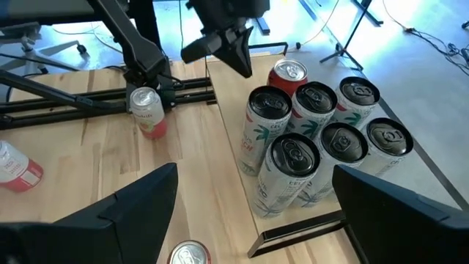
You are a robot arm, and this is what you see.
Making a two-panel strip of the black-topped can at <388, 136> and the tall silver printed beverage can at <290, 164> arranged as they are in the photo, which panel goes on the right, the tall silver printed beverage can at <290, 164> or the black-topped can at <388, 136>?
The black-topped can
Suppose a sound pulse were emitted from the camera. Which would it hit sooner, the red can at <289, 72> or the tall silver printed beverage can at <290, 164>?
The tall silver printed beverage can
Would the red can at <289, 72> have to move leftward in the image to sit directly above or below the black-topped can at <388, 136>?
No
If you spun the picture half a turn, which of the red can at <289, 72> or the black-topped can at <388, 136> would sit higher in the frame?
The black-topped can
